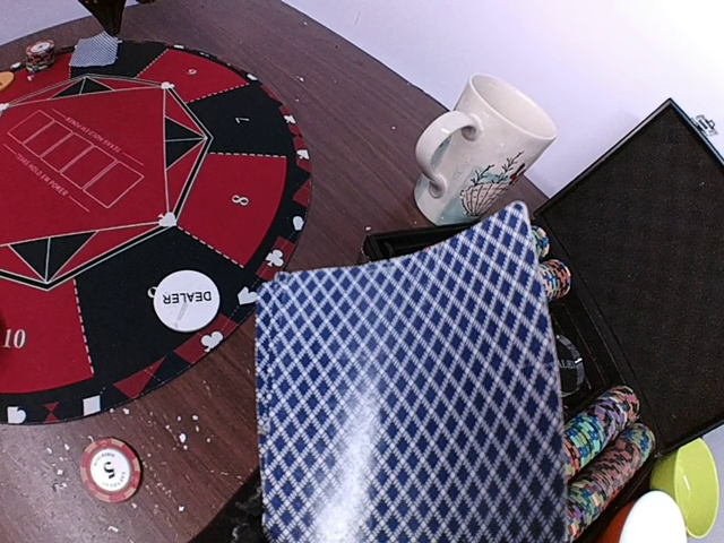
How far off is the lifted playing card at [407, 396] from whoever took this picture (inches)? 2.8 inches
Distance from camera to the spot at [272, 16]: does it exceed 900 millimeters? nope
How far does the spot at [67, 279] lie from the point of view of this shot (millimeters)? 219 millimeters
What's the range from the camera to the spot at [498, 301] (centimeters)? 7.2 centimeters
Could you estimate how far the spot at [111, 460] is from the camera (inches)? 6.8 inches
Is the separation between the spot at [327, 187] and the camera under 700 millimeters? yep
